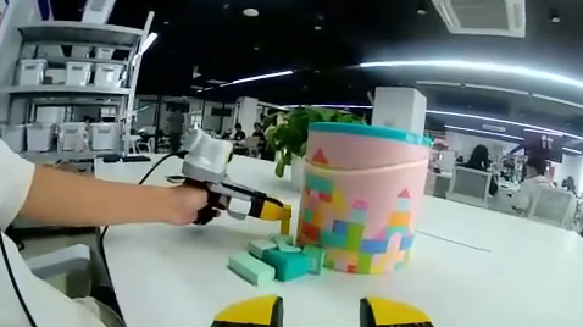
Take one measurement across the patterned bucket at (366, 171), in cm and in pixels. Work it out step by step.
Physical size: about 17.5 cm
Edges: (302, 192), (420, 206)
Size in the image = sqrt((420 - 302)^2 + (206 - 192)^2) = 119 px
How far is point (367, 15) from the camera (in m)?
2.690
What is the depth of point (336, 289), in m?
0.299
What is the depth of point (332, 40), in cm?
362.8
